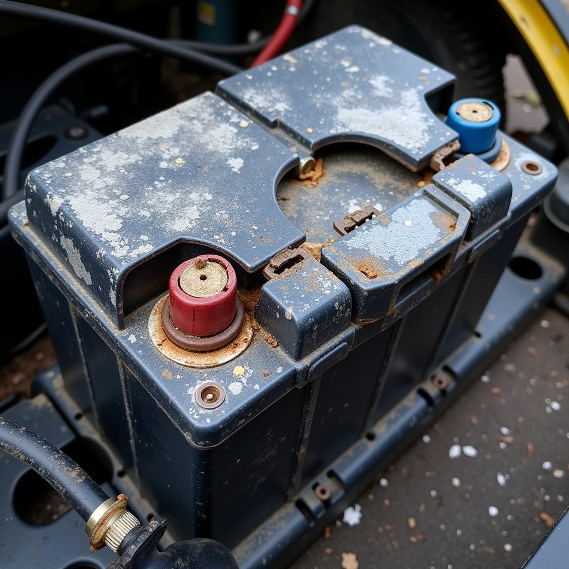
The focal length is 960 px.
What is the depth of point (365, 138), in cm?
51.7
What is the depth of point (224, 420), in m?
0.411
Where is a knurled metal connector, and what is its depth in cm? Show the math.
Location: (110, 524)
Edge pixels: (91, 550), (127, 498)
Size in pixels = sqrt((127 - 91)^2 + (550 - 498)^2) = 63 px
True size ≈ 2.9 cm
Depth = focal length * true size / size in pixels = 960 * 2.9 / 63 = 44.2 cm
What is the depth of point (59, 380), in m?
0.597
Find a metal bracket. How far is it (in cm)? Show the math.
Location: (284, 262)
Edge pixels: (263, 274), (304, 250)
Size in pixels = sqrt((304 - 263)^2 + (274 - 250)^2) = 48 px
True size ≈ 2.2 cm
Depth = focal length * true size / size in pixels = 960 * 2.2 / 48 = 44.0 cm
